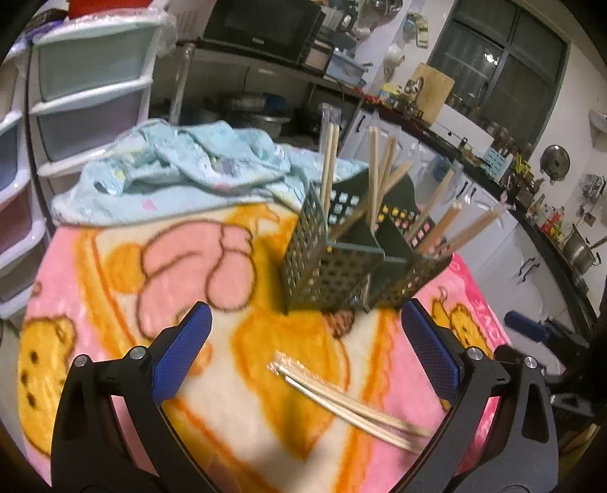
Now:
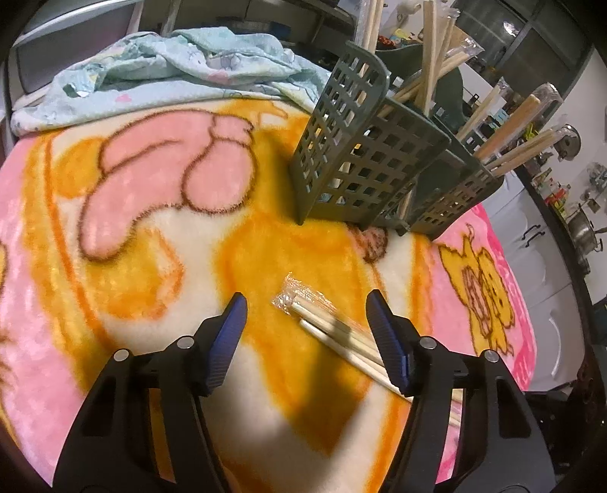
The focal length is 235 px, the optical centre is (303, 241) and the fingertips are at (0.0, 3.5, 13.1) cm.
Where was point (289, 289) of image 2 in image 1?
[277, 359]
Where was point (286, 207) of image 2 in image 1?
[277, 303]
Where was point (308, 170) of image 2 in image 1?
[290, 278]
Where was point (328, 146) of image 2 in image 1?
[299, 267]
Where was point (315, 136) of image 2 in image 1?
[293, 254]
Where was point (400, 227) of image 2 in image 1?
[364, 308]
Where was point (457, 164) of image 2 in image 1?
[400, 263]
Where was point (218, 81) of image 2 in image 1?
[223, 191]
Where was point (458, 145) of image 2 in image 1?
[404, 245]
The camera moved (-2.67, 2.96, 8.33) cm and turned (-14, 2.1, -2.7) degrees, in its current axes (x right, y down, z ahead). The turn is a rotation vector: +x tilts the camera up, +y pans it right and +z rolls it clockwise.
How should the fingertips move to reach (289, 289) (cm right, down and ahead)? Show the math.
In image 1: (277, 359)
Lens distortion: too large to triangulate
Estimated depth ~ 13.7 cm
Right of the camera = (x - centre x) * depth / focal length = (289 - 303) * 13.7 / 235 = -0.8 cm
Down from the camera = (y - centre y) * depth / focal length = (289 - 241) * 13.7 / 235 = 2.8 cm
From the fingertips = (right, down, depth) - fingertips = (-0.8, 2.8, 13.7) - (0.0, 3.5, 13.1) = (-0.8, -0.7, 0.6) cm
Between the fingers? maybe
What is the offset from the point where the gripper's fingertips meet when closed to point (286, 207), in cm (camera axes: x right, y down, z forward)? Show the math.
In image 1: (277, 303)
Lens distortion: too large to triangulate
Estimated depth ~ 17.3 cm
Right of the camera = (x - centre x) * depth / focal length = (286 - 303) * 17.3 / 235 = -1.3 cm
Down from the camera = (y - centre y) * depth / focal length = (207 - 241) * 17.3 / 235 = -2.5 cm
From the fingertips = (right, down, depth) - fingertips = (-1.3, -2.5, 17.3) - (0.0, 3.5, 13.1) = (-1.3, -6.0, 4.2) cm
Between the fingers? no
